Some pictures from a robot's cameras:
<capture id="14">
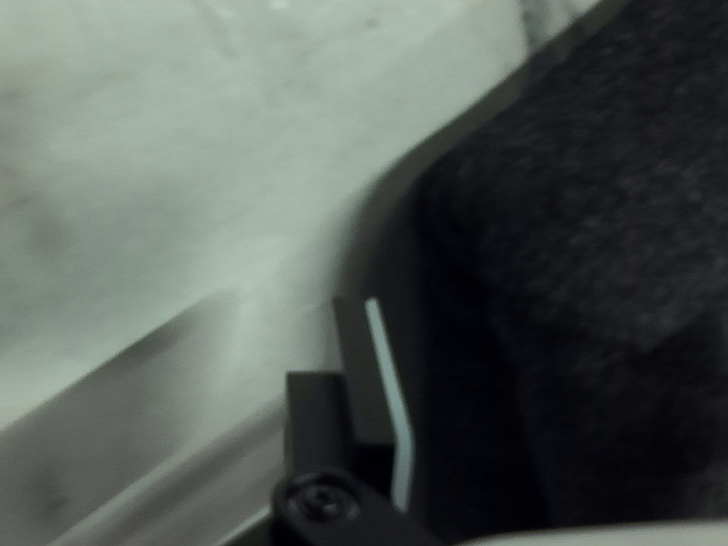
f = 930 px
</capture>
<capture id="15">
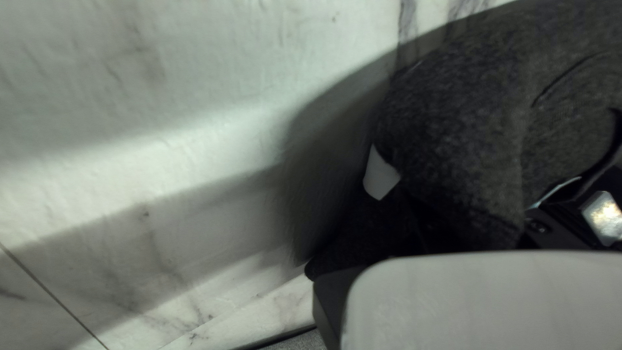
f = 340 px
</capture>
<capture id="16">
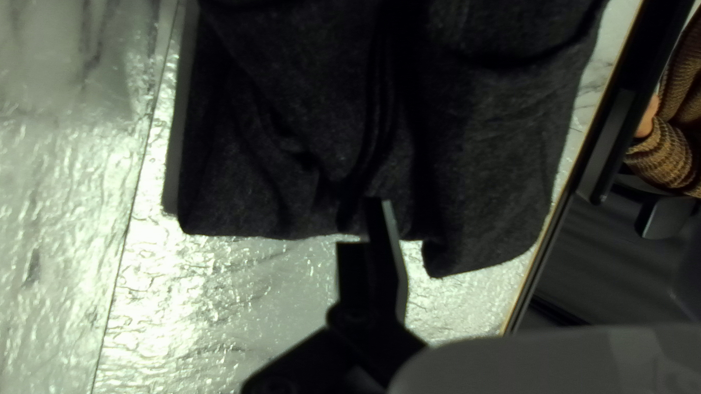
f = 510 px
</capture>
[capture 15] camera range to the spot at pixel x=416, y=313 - 6.6 cm
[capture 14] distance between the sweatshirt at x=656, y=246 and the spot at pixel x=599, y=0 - 6.1 cm
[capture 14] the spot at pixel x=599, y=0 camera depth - 20.2 cm
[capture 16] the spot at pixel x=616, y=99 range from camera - 40.6 cm
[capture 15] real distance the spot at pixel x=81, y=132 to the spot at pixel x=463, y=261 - 10.7 cm
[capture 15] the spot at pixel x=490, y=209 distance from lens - 11.3 cm
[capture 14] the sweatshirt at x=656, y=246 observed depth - 17.0 cm
